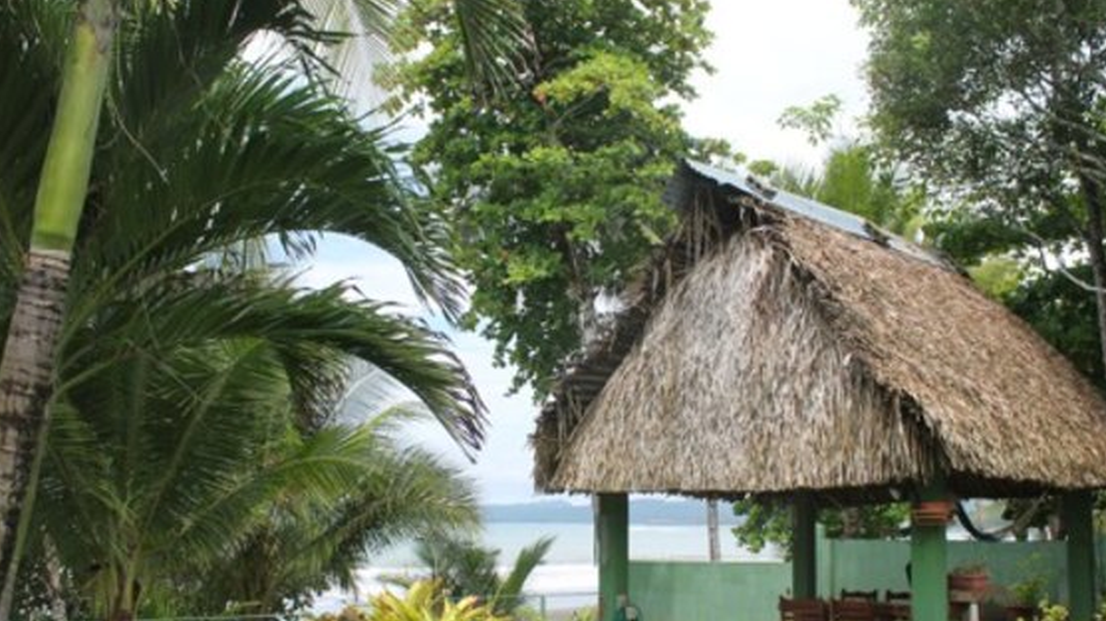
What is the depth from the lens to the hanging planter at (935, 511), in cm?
1022.7
